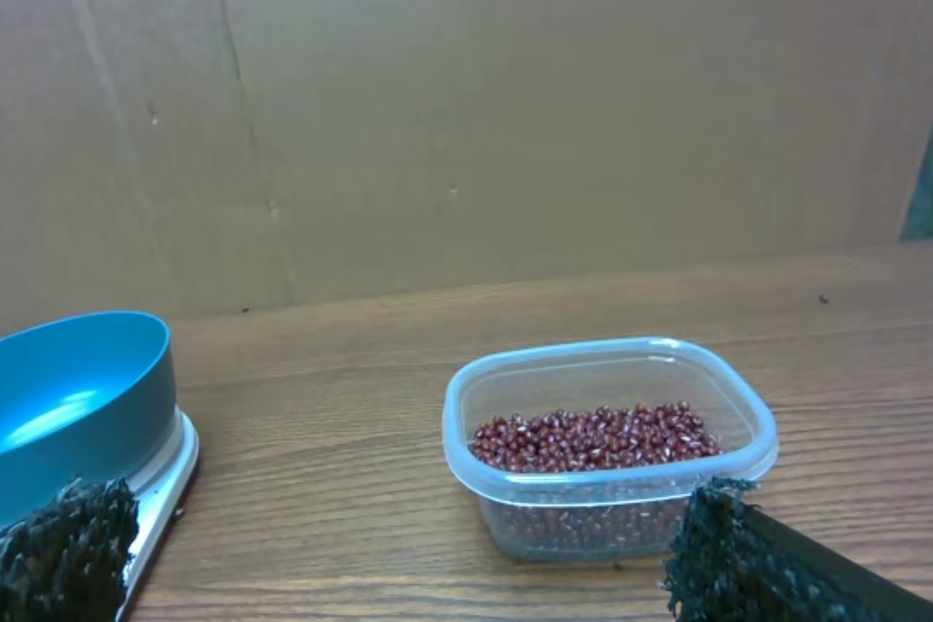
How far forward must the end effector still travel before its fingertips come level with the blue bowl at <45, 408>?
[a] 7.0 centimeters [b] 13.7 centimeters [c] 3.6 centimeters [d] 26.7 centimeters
d
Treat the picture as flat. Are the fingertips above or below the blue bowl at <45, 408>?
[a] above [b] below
b
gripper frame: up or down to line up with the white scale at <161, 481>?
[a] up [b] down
b
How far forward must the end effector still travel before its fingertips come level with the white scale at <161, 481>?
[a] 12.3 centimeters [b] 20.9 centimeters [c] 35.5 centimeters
b
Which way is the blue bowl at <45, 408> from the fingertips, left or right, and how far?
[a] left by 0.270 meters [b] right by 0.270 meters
a
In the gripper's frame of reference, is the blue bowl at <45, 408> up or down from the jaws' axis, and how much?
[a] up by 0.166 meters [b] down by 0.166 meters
b
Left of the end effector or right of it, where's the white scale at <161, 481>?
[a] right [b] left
b
